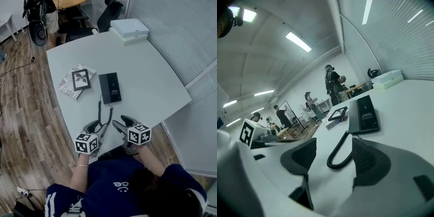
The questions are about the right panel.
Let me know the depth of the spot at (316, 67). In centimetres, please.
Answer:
324
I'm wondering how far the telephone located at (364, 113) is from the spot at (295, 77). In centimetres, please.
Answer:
403
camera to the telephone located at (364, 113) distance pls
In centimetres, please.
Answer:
24
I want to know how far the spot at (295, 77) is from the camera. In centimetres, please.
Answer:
334
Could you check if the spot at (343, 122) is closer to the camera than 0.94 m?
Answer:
Yes
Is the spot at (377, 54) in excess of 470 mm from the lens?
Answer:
Yes
